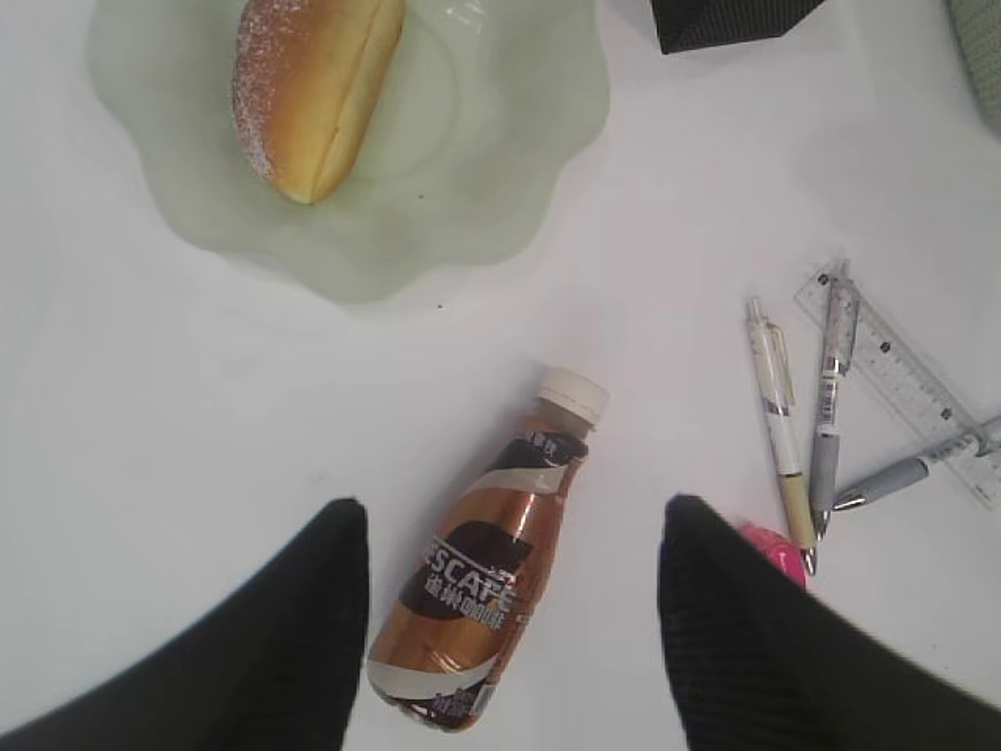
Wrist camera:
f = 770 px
What is the position of the coffee bottle in centimeters, measured from the camera along the axes x right, y down, z forward? (-2.6, 12.9, 32.5)
Give the 3D coordinates of the bread relative to the camera origin, in centimeters, with the axis convention x right, y down, z forward. (-7.8, -12.1, 32.1)
